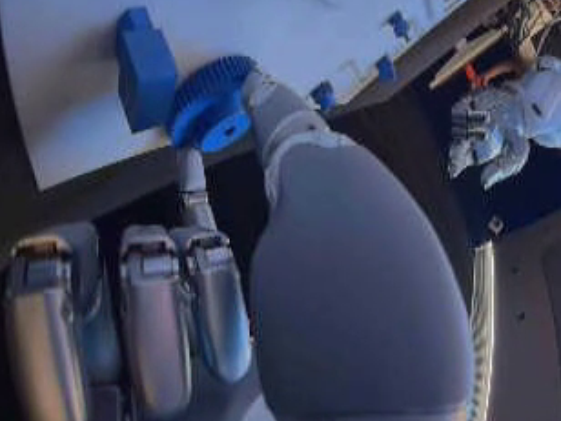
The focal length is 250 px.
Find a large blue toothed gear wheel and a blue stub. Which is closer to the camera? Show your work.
Large blue toothed gear wheel: at (208, 115), depth ≈ 12.8 cm
Blue stub: at (148, 73), depth ≈ 5.9 cm
Compare the depths: 5.9 < 12.8
Answer: blue stub
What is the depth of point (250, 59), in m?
0.12
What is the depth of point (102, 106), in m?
0.09
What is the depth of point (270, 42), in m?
0.12
